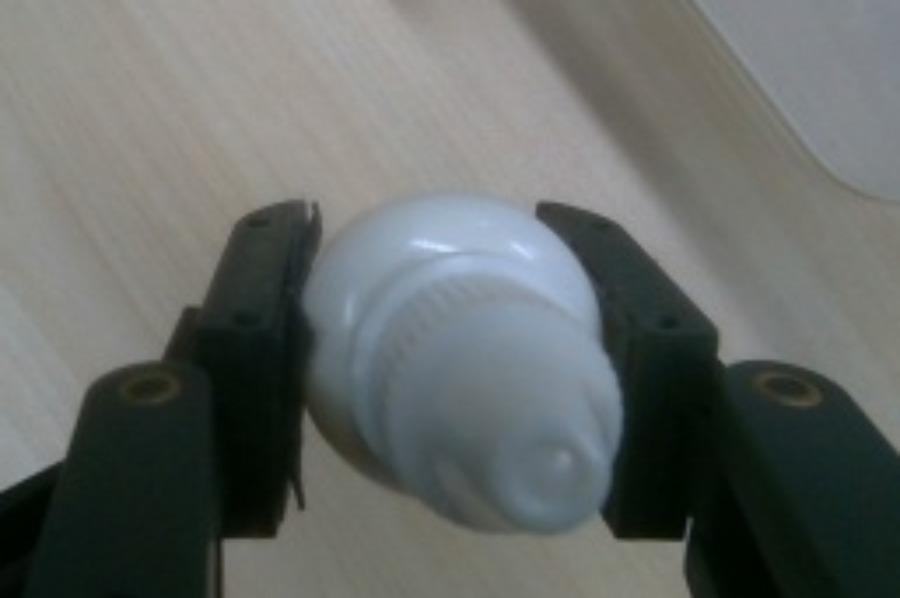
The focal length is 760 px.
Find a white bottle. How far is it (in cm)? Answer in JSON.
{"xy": [460, 393], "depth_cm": 6.4}
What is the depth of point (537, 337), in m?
0.066
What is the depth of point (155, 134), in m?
0.170
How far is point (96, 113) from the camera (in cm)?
17.0
